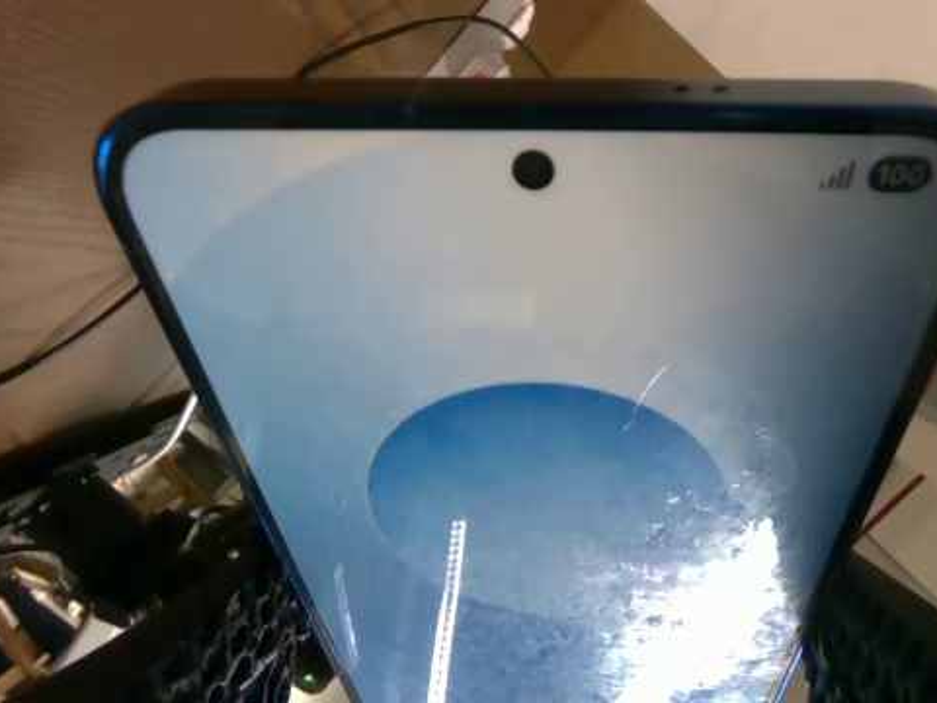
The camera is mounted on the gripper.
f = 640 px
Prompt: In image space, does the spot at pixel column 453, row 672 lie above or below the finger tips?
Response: below

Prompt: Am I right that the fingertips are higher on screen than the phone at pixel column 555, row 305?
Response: no

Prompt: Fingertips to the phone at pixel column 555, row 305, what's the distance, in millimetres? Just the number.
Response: 53

